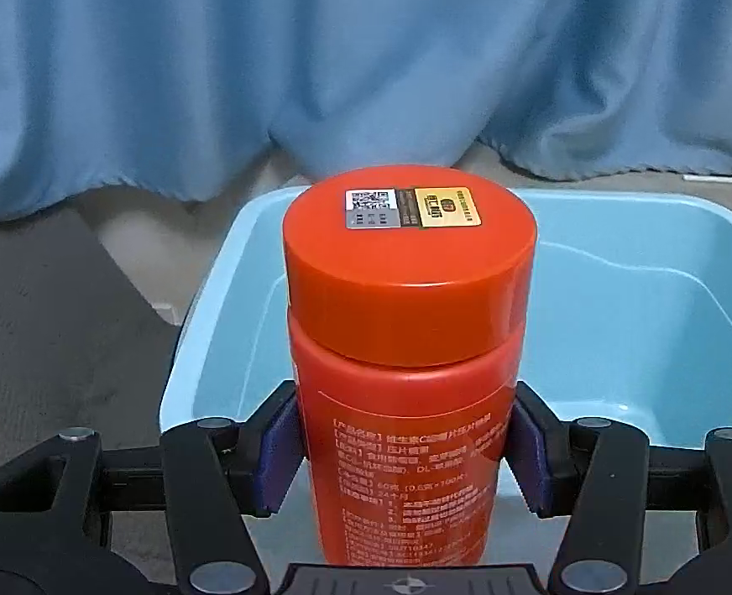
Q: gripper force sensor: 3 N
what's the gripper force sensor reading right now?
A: the gripper force sensor reads 3 N.
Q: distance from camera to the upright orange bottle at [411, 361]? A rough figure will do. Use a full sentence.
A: From where the picture was taken, the upright orange bottle at [411, 361] is about 10 cm away.
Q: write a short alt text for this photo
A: a robot gripper holds a red-orange bottle above a light blue tub.
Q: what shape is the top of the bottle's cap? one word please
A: round
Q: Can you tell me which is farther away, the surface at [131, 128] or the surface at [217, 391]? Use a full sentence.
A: Measured from the camera, the farther of the surface at [131, 128] and the surface at [217, 391] is the surface at [131, 128].
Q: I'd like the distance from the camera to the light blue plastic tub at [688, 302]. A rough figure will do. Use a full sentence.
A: The light blue plastic tub at [688, 302] is at a depth of 38 cm.
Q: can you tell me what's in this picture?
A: a black gripper is holding a red-orange bottle with printed text over a light blue plastic tub, with a blue curtain behind it.
